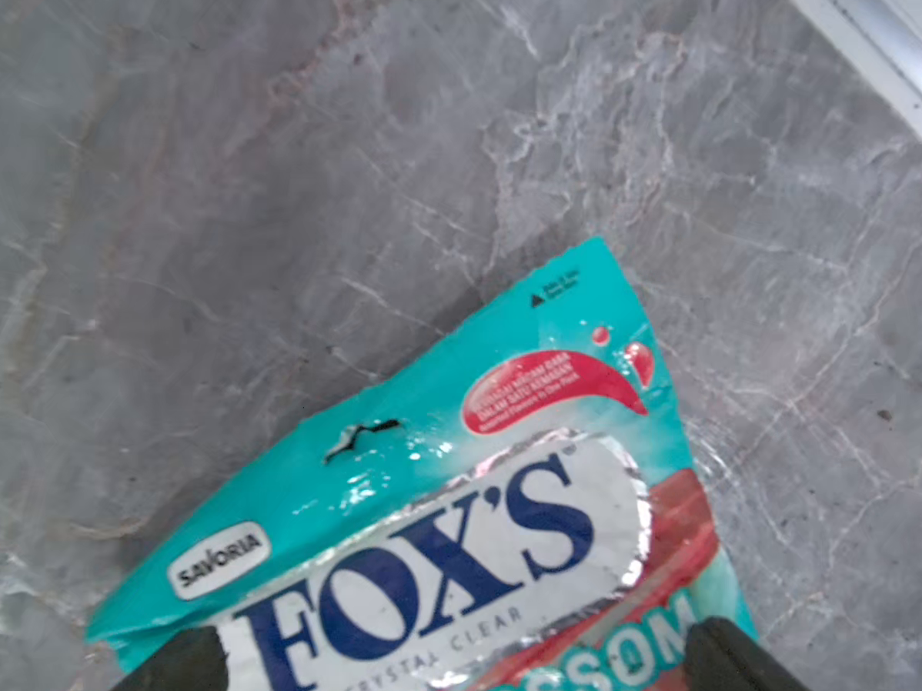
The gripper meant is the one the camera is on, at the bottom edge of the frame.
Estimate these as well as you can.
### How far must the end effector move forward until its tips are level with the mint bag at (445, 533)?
1.7cm

